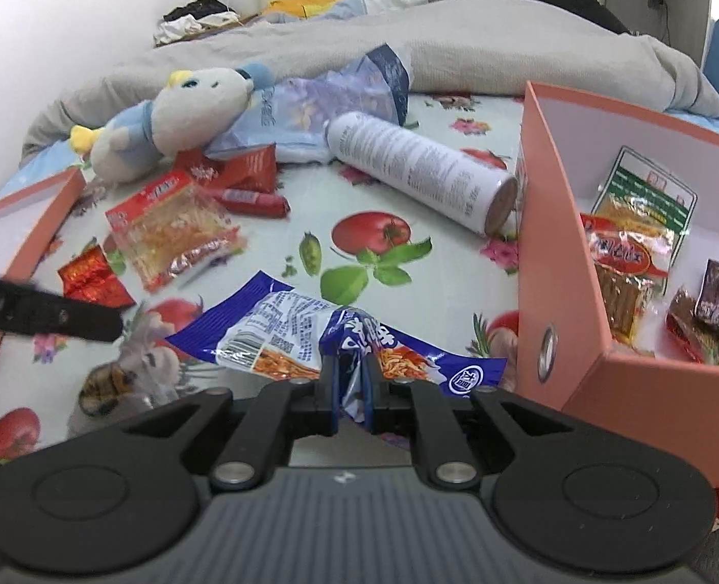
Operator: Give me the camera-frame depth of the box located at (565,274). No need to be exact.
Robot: 0.14 m.
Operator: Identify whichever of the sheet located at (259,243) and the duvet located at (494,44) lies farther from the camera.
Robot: The duvet.
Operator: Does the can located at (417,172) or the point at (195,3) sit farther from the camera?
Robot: The point at (195,3).
